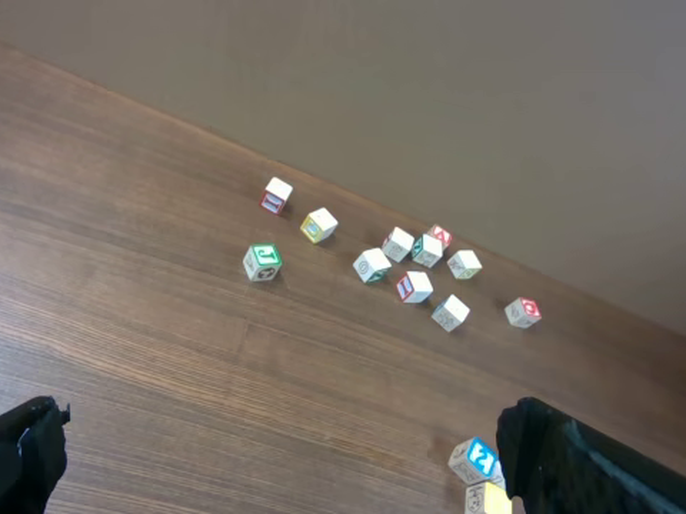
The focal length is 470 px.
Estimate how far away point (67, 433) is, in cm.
36.2
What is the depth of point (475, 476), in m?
0.454
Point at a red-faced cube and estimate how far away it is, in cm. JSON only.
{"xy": [523, 313], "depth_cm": 63.3}
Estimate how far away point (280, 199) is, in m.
0.584
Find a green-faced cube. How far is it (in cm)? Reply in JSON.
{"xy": [263, 261], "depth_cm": 50.6}
